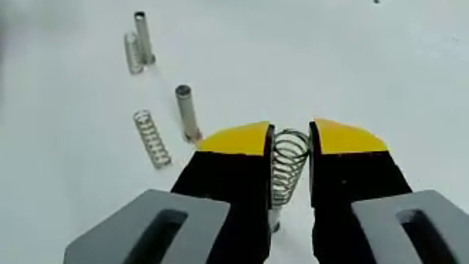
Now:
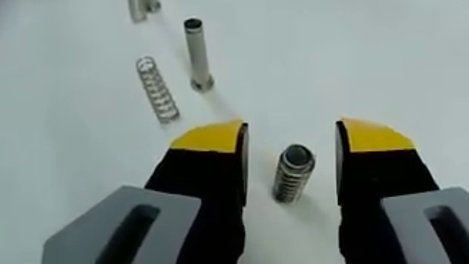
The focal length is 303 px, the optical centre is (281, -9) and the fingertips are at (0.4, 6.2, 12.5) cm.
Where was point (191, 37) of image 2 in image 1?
[182, 102]
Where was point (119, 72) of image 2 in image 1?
[117, 121]
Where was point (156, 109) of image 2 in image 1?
[151, 155]
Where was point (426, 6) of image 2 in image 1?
[407, 60]
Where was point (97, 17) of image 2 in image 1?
[98, 66]
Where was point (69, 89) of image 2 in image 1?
[73, 132]
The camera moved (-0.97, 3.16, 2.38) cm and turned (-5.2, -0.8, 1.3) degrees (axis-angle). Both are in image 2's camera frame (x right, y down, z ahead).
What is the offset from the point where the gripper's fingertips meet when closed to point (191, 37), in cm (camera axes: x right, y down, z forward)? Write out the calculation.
Match in image 1: (182, 102)
Lens distortion: too large to triangulate
Depth ≈ 17.3 cm
Right of the camera ≈ -5.3 cm
Down from the camera ≈ 2.7 cm
Offset = (right, down, depth) − fingertips = (-5.3, 2.7, 17.3) − (0.4, 6.2, 12.5) = (-5.7, -3.5, 4.8) cm
If I closed now, would that point be between the fingertips? no
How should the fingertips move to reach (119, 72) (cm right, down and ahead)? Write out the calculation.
Match in image 1: (117, 121)
Lens distortion: too large to triangulate
Depth ≈ 19.9 cm
Right of the camera ≈ -12.3 cm
Down from the camera ≈ 6.1 cm
Offset = (right, down, depth) − fingertips = (-12.3, 6.1, 19.9) − (0.4, 6.2, 12.5) = (-12.7, -0.1, 7.4) cm
If I closed now, would that point be between the fingertips? no
